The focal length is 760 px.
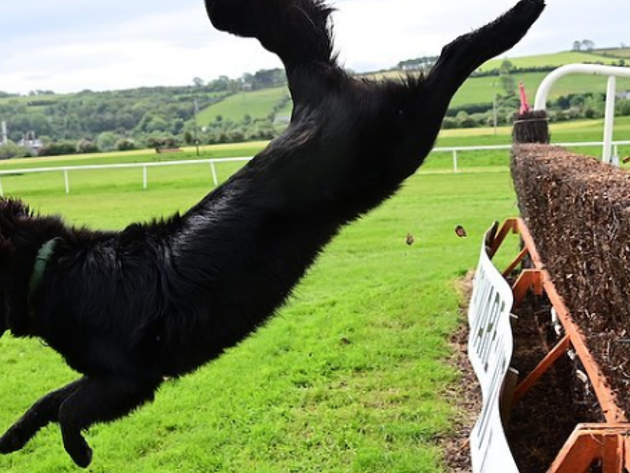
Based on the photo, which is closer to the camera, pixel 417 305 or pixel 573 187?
pixel 573 187

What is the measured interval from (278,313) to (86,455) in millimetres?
937

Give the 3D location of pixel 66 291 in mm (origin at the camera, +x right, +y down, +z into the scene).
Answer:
(-978, 216, 2948)

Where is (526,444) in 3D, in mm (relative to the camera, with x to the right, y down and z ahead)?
(1362, 1344, 4986)

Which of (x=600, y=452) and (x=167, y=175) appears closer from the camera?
(x=600, y=452)

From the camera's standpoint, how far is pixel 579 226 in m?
4.00

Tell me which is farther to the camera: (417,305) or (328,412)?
(417,305)

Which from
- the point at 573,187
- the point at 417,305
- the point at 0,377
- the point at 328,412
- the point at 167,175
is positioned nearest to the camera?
the point at 573,187

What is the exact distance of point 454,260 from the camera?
34.2 feet

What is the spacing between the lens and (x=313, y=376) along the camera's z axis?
6284 millimetres

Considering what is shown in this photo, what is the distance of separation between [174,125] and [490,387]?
19.6 feet

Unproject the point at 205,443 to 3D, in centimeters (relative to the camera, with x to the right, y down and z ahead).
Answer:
(-75, 140, 512)

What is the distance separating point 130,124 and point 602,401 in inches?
278

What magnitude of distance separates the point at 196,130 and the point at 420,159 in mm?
18847

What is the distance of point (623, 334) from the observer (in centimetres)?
312

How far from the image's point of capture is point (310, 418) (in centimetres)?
545

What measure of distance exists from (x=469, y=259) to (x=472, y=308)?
13.5 feet

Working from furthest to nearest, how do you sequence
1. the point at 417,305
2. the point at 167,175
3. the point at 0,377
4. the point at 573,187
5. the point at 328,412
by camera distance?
the point at 167,175 > the point at 417,305 > the point at 0,377 > the point at 328,412 > the point at 573,187

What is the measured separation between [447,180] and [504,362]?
1814cm

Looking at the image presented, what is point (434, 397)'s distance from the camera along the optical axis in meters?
5.76

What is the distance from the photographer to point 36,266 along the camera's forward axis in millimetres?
2955

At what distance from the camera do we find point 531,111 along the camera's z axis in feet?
27.8

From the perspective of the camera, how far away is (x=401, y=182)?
3023mm
